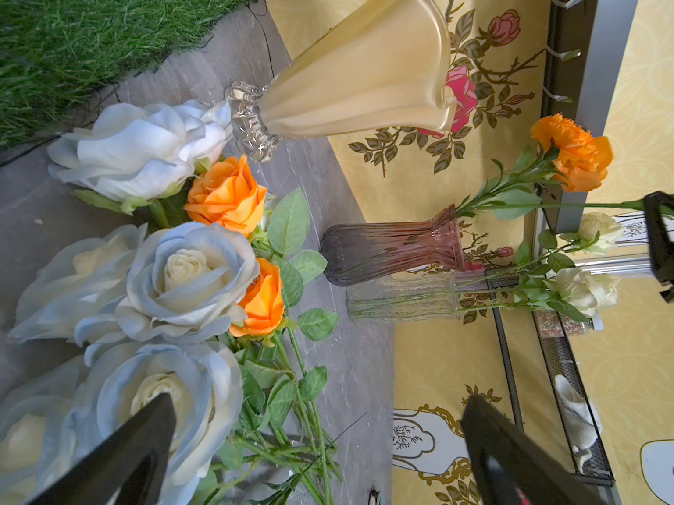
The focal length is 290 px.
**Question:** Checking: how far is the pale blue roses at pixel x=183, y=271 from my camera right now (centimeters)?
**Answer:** The depth is 15.9 cm.

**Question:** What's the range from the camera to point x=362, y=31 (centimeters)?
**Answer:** That's 24.8 cm.

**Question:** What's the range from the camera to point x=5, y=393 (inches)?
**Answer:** 5.4 in.

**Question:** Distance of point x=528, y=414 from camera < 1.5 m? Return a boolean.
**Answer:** True

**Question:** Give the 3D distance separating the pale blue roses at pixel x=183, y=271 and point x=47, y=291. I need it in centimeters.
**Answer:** 6.6 cm or so.

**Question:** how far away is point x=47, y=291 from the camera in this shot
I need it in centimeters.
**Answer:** The depth is 14.0 cm.

